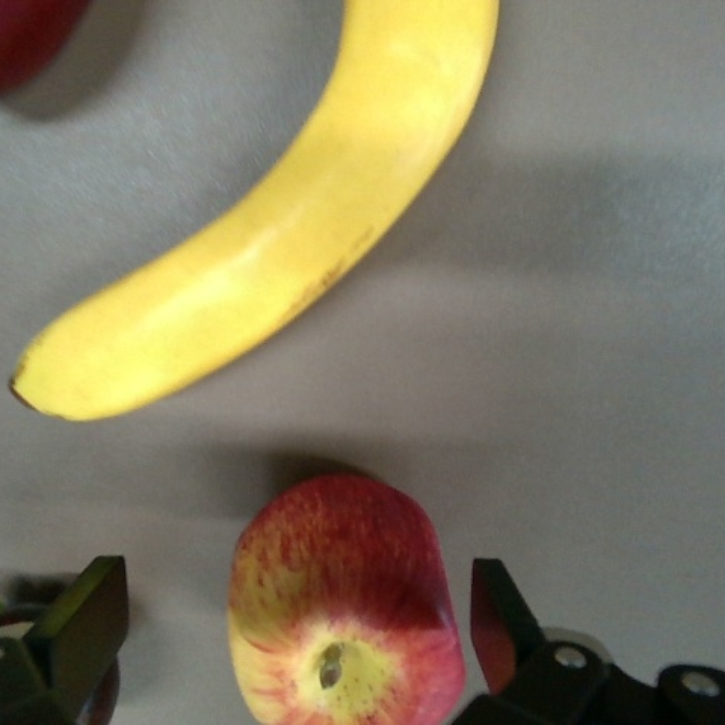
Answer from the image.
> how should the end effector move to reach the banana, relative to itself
Left 2.2 cm, then up 8.0 cm, then back 0.8 cm.
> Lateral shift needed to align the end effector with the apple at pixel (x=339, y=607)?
Right 1.1 cm.
